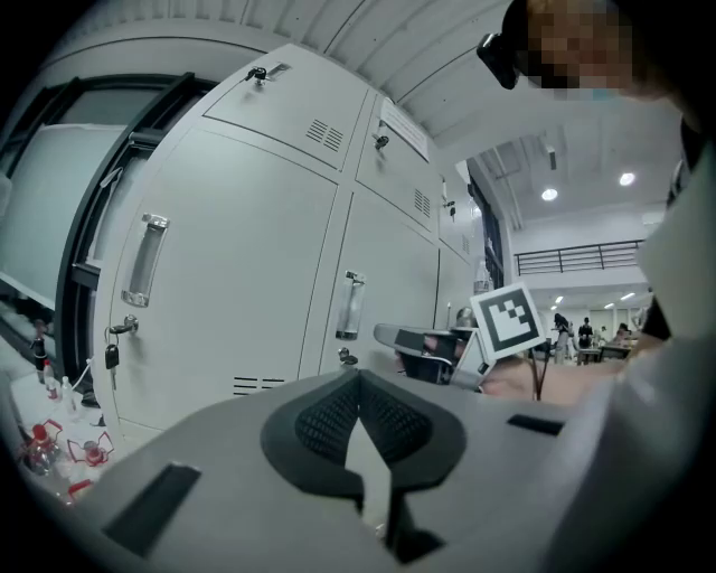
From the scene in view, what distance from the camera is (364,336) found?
282 millimetres

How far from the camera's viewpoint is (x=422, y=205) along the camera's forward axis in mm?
410

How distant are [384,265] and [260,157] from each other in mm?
276

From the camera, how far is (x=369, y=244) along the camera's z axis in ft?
0.982

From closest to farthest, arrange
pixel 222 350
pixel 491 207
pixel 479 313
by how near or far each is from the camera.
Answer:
pixel 479 313 → pixel 222 350 → pixel 491 207

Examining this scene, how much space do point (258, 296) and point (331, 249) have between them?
125 mm

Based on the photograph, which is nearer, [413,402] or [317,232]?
[413,402]

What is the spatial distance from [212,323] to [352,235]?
24.1cm

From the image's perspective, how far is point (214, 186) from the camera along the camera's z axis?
0.528 feet

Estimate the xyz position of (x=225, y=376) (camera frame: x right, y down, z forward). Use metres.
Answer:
(-0.162, 0.112, 0.163)

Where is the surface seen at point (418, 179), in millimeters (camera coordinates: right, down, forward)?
(176, -301, 415)

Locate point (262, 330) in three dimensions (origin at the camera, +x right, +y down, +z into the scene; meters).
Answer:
(-0.120, 0.057, 0.195)

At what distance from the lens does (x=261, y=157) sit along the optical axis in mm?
194

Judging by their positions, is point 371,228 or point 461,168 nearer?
point 371,228

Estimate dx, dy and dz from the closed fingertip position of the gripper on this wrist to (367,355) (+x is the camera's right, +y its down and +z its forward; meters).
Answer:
(0.011, 0.069, 0.174)

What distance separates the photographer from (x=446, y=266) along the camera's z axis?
462 millimetres

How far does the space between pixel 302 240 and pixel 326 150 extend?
18.4 centimetres

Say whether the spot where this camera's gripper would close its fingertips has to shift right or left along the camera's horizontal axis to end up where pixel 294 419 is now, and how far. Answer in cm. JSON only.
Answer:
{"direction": "left", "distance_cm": 3.1}

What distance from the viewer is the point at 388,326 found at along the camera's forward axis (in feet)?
0.688

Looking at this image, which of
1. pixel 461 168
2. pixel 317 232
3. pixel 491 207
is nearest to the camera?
pixel 317 232

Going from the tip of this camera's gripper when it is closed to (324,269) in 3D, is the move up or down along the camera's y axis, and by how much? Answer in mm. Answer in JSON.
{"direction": "up", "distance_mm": 79}

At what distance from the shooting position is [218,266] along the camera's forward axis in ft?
0.553

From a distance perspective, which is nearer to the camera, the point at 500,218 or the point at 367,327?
the point at 367,327

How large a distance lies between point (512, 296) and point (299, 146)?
36.3 centimetres

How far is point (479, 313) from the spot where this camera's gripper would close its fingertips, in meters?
0.118

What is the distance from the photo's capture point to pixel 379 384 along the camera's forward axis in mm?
85

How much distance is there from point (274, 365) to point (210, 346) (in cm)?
8.4
